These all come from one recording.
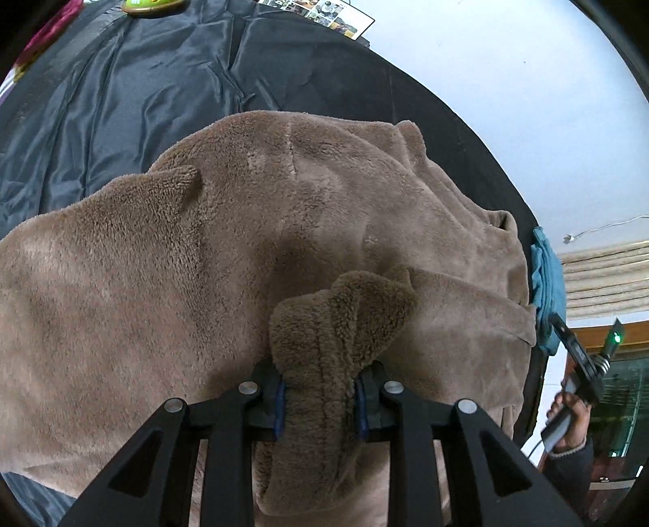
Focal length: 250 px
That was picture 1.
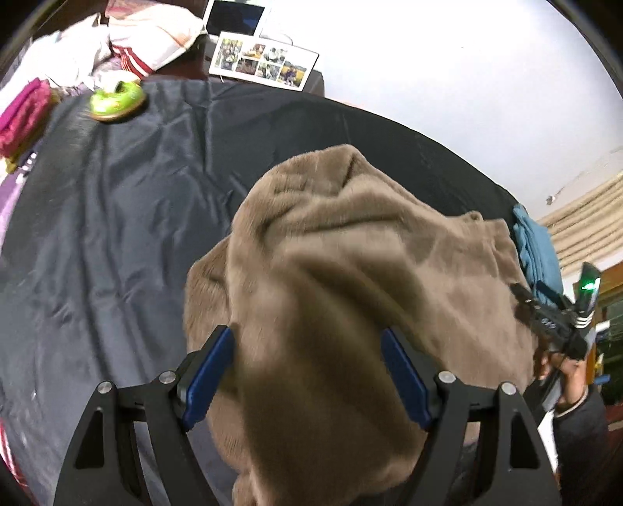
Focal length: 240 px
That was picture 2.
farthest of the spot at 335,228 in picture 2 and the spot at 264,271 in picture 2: spot at 335,228 in picture 2
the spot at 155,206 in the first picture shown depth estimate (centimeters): 8.4
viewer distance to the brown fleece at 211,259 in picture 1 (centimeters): 10.6
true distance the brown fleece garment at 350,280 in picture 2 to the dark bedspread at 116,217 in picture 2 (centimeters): 19.9
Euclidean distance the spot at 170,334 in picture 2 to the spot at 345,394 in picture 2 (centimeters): 12.7
